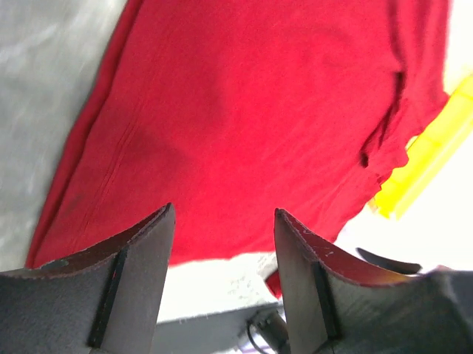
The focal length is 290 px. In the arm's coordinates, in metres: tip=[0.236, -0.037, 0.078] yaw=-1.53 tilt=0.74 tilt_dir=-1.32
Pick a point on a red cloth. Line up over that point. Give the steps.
Red cloth: at (232, 110)
Going straight down, the gripper lands at: (157, 153)
Gap right in the image ≈ 0.062 m
Gap up in the image ≈ 0.008 m
Image right, in the arm's axes = (cos(yaw), sin(yaw)) = (cos(-1.53), sin(-1.53)) = (0.041, -0.999)
Image up, in the arm's axes = (-sin(yaw), cos(yaw)) = (0.999, 0.041)
Move = gap right × image right + gap up × image up = 0.062 × (0.041, -0.999) + 0.008 × (0.999, 0.041) = (0.011, -0.062) m
Goal = tip + move = (0.236, -0.037) + (0.011, -0.062) = (0.247, -0.099) m
Distance to move = √(0.011² + (-0.062)²) = 0.063 m
Lined up before moving (within 0.02 m)? 0.063 ≥ 0.02, so no
